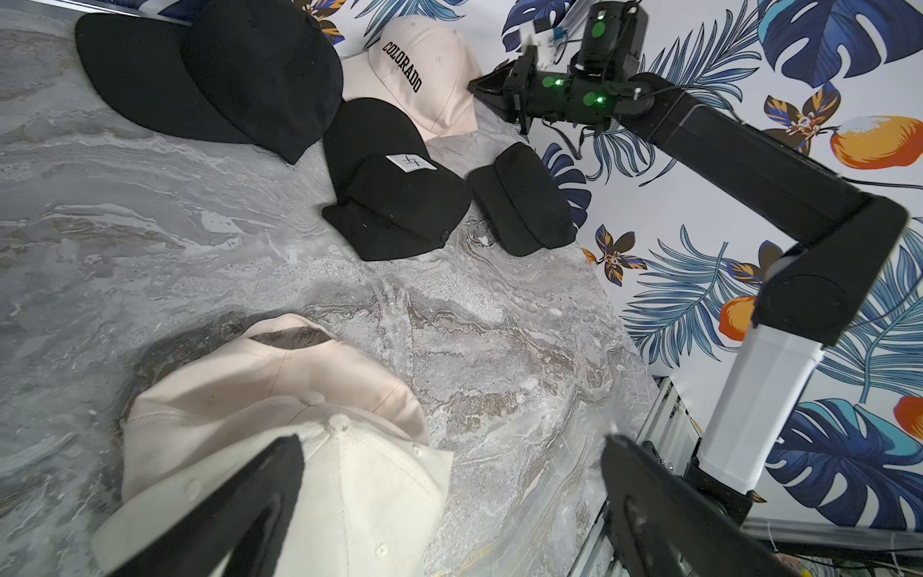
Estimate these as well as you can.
Question: From where this photo was taken, how far away is the top black cap near x=527, y=207? Measure in centimetres. Roughly is fine. Just the number.
Answer: 58

Question: width of the top black cap near x=527, y=207? Measure in centimetres. Roughly is fine. Just the number.
Answer: 13

Question: how big is the top black cap near x=527, y=207 lengthwise
Measure in centimetres. Roughly is fine. Just the number.
Answer: 19

